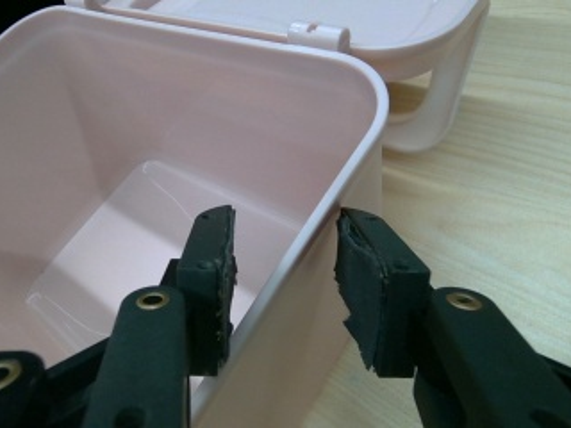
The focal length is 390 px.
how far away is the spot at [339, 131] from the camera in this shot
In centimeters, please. 15.3cm.
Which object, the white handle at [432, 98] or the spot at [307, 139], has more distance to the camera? The white handle at [432, 98].
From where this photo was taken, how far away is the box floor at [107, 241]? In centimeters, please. 26.6cm.
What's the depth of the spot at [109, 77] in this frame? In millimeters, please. 227mm.
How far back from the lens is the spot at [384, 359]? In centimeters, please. 7.7cm.
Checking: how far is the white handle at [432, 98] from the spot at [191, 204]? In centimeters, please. 16.5cm.
